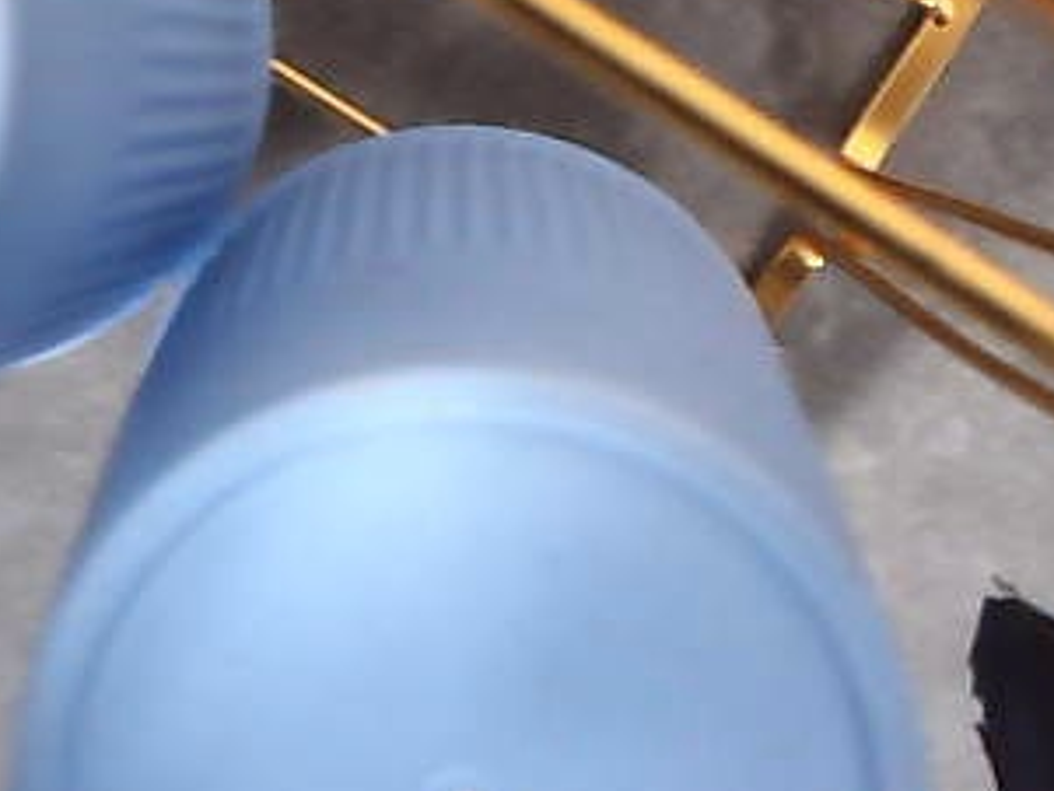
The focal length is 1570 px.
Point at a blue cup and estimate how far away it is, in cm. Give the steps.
Pixel: (470, 782)
Edge pixels: (50, 626), (884, 626)
Span in pixels = 884 - 50 = 834 px
True span: about 5.0 cm
Distance from the camera = focal length * true span / span in pixels = 1570 * 5.0 / 834 = 9.4 cm
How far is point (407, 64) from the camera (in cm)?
23.0
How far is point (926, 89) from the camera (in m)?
0.227
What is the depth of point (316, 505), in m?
0.093
